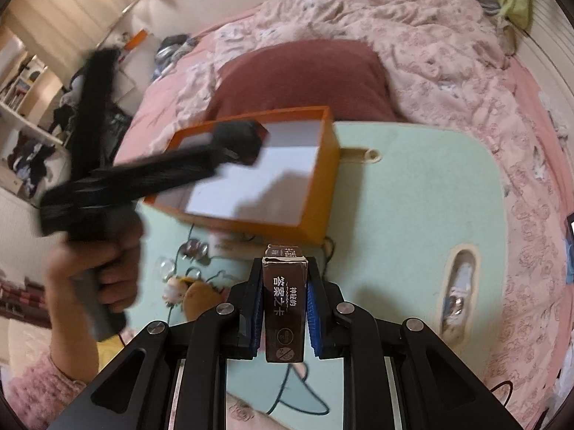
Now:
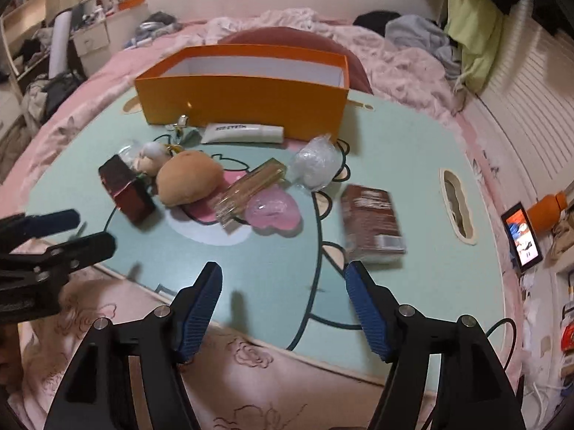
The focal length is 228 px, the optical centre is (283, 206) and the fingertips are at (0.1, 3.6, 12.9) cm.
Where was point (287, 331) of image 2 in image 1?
[264, 405]
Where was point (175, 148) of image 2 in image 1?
[186, 280]
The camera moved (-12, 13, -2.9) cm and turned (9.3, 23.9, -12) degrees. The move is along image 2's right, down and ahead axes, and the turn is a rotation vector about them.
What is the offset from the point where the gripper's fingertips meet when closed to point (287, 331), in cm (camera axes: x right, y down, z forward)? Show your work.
Same point in image 1: (264, 405)
Lens distortion: too large to triangulate
Depth by eye ≈ 12.7 cm
Right of the camera ≈ 0.2 cm
Down from the camera ≈ 7.9 cm
From the fingertips = (right, down, depth) − fingertips = (0.2, 7.9, 12.7) − (0.1, 3.6, 12.9) = (0.1, 4.3, -0.2) cm
Between the fingers? no
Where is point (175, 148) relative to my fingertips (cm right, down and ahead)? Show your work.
Same point in image 1: (186, 280)
Lens distortion: large, but it mostly cancels out here
Corrected for the turn = (186, 280) rotated by (-9.3, -23.9, 12) degrees = (-5, 317)
Shift in x = -5 − 175 = -180 px
Pixels from centre = -5 − 283 = -288 px
Depth = (focal length × move right − pixels from centre × move ahead) / shift = (228 × (-12) − (-288) × (-2.9)) / (-180) = (-2736 − 835.2) / (-180) = -3571.2 / (-180) = 19.8 cm
Right of the camera ≈ -10.4 cm
Down from the camera ≈ -5.6 cm
From the fingertips = (right, down, depth) − fingertips = (-10.4, -5.6, 19.8) − (0.1, 3.6, 12.9) = (-10.5, -9.2, 6.9) cm
Between the fingers? no
